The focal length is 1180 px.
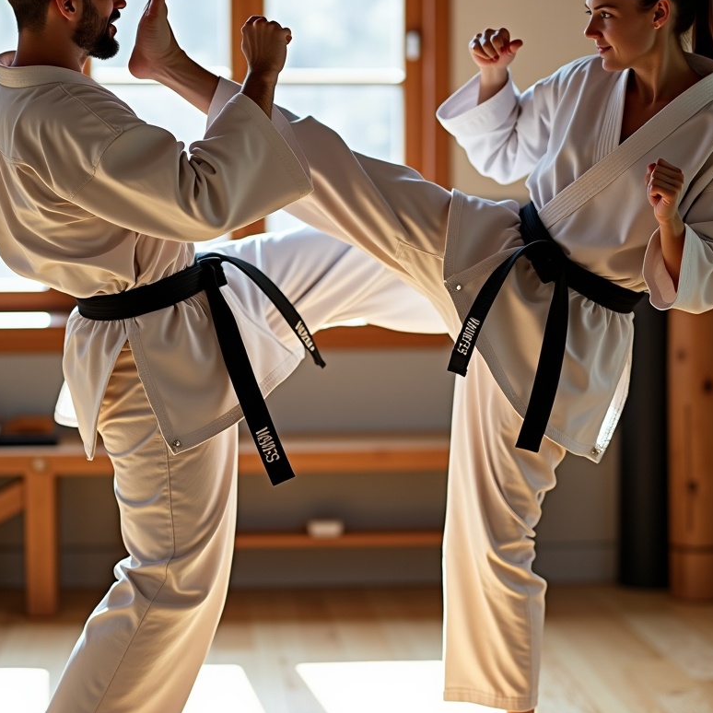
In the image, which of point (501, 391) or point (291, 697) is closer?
point (501, 391)

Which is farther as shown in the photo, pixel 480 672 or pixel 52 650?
pixel 52 650

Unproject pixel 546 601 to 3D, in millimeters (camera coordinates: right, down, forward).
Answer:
(581, 747, 3618)

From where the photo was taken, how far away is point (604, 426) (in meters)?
2.28

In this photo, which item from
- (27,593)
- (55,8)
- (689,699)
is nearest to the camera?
(55,8)

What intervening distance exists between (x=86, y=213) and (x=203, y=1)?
2.03 meters

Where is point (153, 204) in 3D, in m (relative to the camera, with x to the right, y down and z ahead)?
(-0.32, -0.24, 1.88)

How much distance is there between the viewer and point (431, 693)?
2.79 meters

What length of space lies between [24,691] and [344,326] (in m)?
1.53

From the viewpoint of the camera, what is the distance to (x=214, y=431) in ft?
6.92

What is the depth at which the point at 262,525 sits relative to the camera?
3761 mm

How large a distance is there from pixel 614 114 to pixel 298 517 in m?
1.97

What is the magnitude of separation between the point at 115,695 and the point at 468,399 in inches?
33.9

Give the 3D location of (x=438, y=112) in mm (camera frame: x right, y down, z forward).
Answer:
(174, -521, 2526)

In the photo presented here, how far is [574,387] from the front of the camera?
2201 mm

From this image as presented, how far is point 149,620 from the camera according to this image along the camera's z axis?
2.08m

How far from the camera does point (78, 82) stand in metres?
1.96

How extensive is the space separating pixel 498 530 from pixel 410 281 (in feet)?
1.66

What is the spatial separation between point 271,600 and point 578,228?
6.11 ft

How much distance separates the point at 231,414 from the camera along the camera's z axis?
214 centimetres

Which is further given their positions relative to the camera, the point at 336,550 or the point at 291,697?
the point at 336,550

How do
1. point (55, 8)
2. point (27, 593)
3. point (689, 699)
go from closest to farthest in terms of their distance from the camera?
point (55, 8) → point (689, 699) → point (27, 593)

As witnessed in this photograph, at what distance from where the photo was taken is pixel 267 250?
2402 mm
